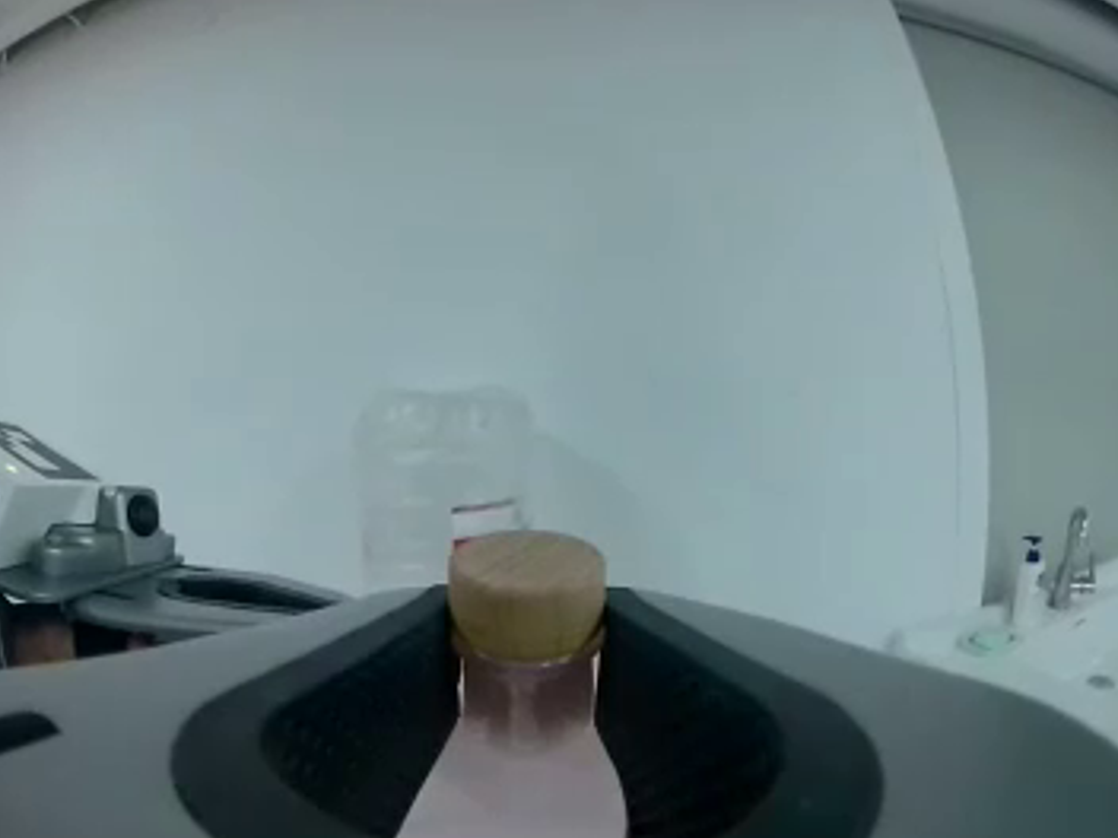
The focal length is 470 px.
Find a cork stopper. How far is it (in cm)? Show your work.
Location: (532, 598)
Edge pixels: (527, 531), (527, 665)
Span in the image = 665 − 531 = 134 px
Real span ≈ 2.8 cm
Distance = focal length × real span ÷ span in the image = 470 × 2.8 ÷ 134 = 9.8 cm
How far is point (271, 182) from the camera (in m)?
0.983
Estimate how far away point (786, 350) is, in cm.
88.0
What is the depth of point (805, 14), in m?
0.963
